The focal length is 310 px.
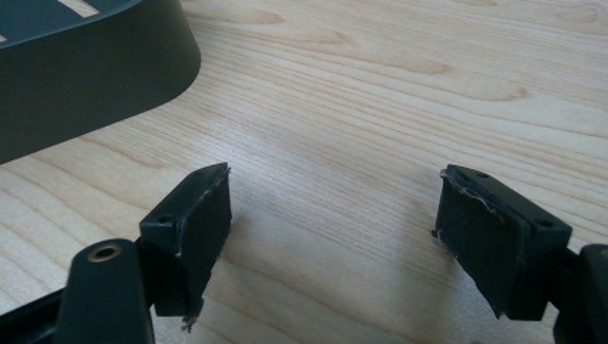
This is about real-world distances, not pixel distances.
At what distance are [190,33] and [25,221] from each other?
9.4cm

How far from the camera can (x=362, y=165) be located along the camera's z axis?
117mm

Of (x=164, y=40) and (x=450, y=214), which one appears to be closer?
(x=450, y=214)

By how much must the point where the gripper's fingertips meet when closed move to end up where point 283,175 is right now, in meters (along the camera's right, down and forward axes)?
(-0.016, -0.005, 0.003)

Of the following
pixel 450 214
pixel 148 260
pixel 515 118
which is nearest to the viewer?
pixel 148 260

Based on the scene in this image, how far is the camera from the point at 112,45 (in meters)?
0.105

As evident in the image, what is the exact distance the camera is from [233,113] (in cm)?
12.9

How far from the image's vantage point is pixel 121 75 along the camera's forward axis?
11.4cm

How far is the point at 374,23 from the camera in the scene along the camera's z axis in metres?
0.156

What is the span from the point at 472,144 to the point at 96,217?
0.462 ft

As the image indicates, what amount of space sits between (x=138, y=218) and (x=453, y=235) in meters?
0.100

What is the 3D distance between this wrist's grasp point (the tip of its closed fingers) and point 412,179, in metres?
0.031

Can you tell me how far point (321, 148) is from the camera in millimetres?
121

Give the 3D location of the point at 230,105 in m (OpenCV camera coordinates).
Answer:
(-0.031, -0.028, 0.131)

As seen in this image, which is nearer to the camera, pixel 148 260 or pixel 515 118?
pixel 148 260

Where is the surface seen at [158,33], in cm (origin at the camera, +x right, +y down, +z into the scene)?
(-5.2, -5.0, 11.2)

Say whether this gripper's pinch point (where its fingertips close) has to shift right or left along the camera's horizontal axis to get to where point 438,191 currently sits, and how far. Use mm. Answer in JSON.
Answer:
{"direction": "right", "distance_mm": 39}

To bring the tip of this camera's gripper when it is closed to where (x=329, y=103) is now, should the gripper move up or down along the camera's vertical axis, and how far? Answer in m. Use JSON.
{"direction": "up", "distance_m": 0.035}

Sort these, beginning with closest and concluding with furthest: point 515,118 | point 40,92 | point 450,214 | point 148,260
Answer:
point 148,260
point 450,214
point 40,92
point 515,118

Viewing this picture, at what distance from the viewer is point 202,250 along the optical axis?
0.072m

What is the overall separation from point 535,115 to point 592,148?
23 mm

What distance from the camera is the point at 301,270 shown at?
0.099 metres

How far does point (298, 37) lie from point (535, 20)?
0.393 ft

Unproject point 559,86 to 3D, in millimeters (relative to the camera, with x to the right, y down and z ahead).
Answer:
(112, -37, 135)

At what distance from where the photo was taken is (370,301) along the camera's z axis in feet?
0.309

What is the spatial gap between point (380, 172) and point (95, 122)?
0.372ft

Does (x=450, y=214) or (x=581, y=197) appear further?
(x=581, y=197)
